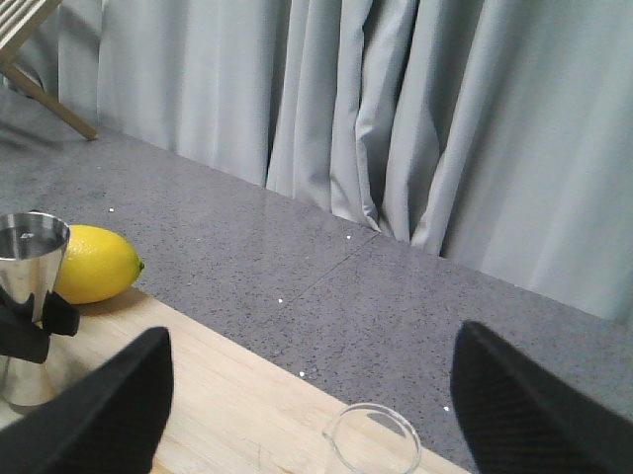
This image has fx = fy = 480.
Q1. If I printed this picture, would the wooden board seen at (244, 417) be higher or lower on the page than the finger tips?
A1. lower

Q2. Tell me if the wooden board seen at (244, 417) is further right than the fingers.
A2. no

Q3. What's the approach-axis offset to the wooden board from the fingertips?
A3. 167mm

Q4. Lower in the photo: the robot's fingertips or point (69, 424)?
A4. point (69, 424)

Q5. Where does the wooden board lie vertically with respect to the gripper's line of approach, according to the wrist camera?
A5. down: 167mm

